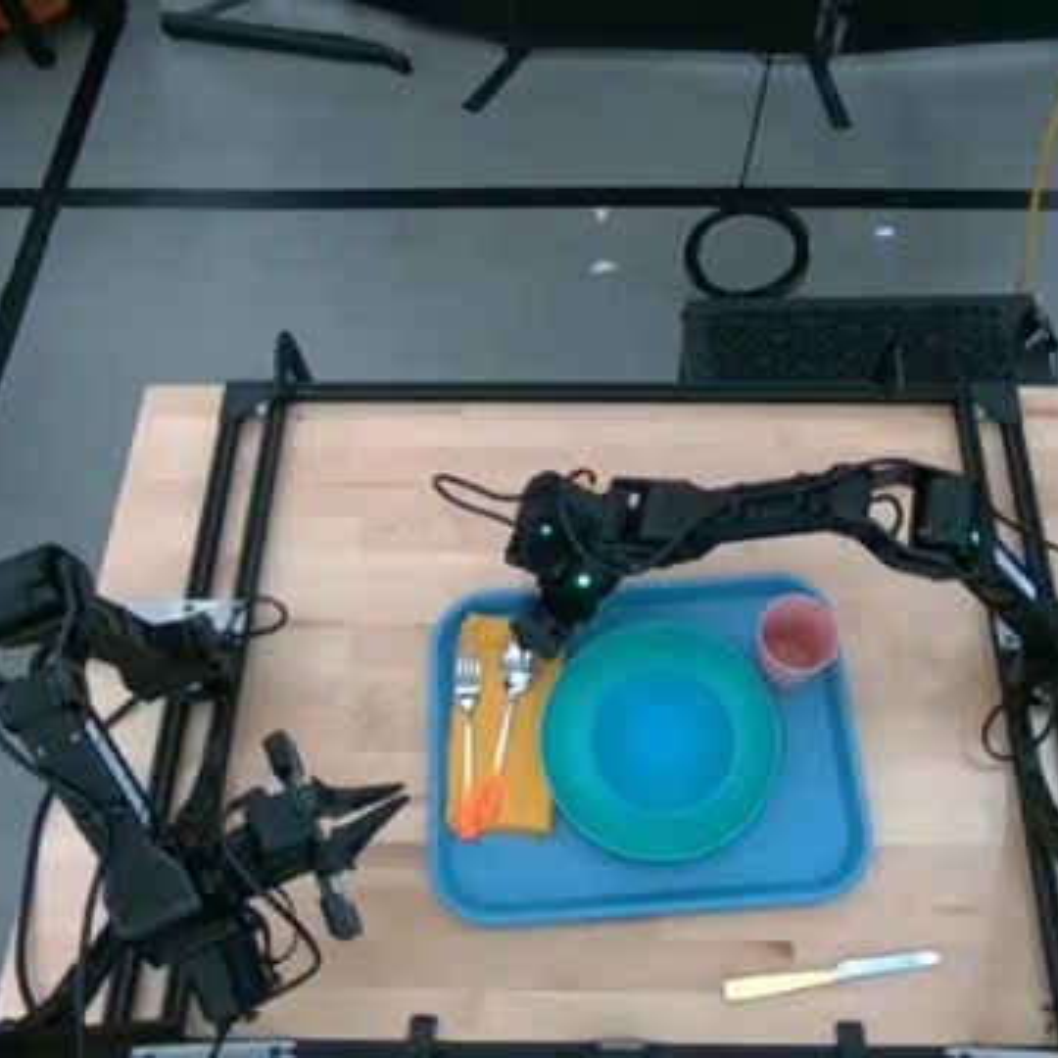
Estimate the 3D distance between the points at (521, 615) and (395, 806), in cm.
20.8
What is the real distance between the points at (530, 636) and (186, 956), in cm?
38.4
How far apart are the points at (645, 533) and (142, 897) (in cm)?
48.9
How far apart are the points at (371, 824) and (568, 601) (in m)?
0.285
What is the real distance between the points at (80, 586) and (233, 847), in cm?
24.8
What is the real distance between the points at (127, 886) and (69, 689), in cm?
15.6
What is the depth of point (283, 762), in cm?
79.7
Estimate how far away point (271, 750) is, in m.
0.801
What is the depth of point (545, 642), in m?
0.900
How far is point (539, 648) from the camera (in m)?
0.904
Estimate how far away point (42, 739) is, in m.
0.636
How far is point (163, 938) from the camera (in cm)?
68.8
